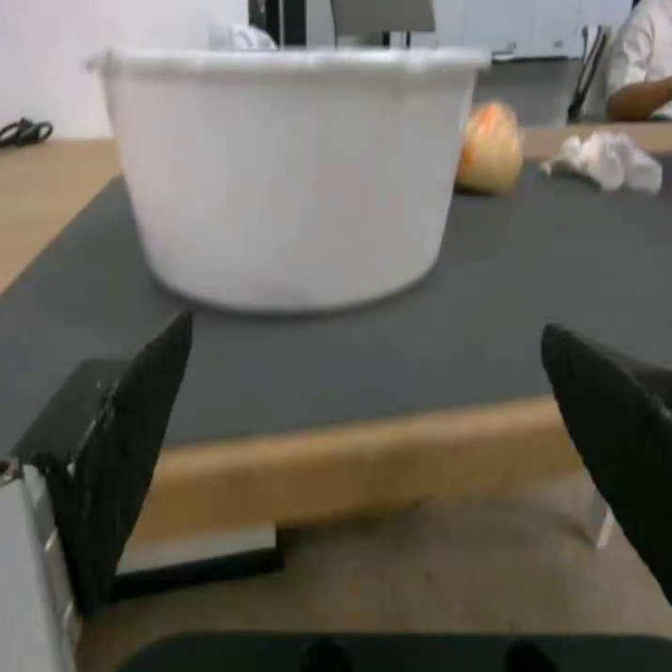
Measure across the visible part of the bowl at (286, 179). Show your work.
Actual size ≈ 16.5 cm
Opposite edges: (125, 182), (454, 177)
Apparent size = √((454 - 125)² + (182 - 177)²) = 329 px
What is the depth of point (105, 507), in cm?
8.4
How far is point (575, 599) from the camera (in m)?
1.00
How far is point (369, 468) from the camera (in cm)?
15.8
